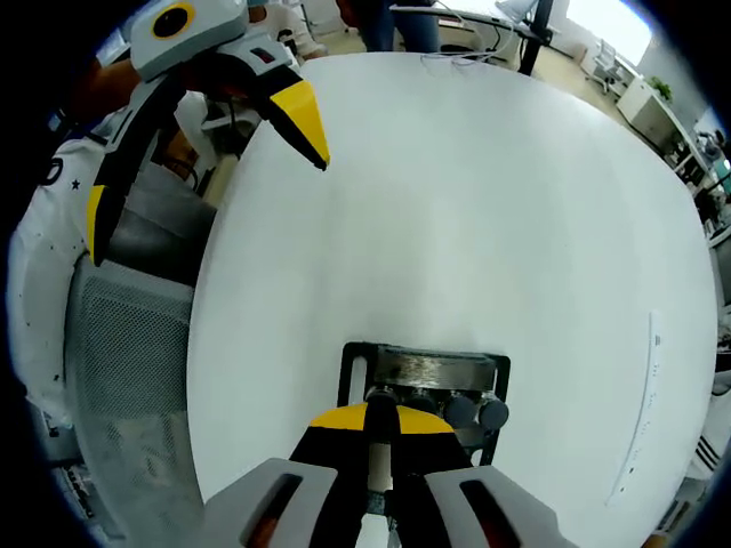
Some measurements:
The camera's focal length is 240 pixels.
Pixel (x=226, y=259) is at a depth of 9 in.
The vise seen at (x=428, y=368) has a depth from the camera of 6 in.
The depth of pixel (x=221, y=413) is 7 in.
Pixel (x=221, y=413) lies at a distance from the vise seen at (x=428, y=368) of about 8 in.
